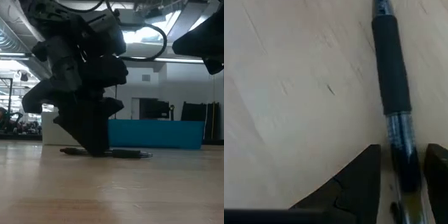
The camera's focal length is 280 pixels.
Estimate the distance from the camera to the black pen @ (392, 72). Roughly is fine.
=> 9 cm
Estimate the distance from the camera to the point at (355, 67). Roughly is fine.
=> 9 cm
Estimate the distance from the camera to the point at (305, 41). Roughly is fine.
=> 10 cm
